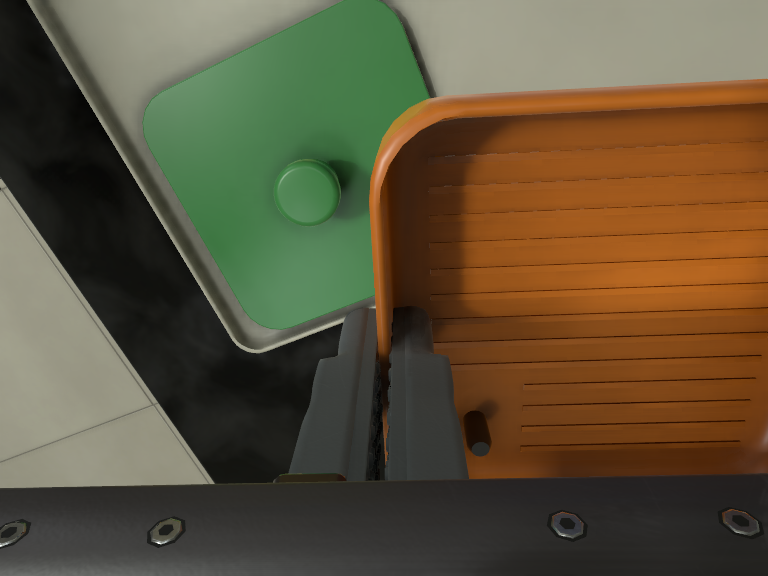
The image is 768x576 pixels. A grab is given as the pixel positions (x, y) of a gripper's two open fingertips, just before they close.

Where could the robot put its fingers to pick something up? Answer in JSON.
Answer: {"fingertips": [[267, 151], [357, 217]]}

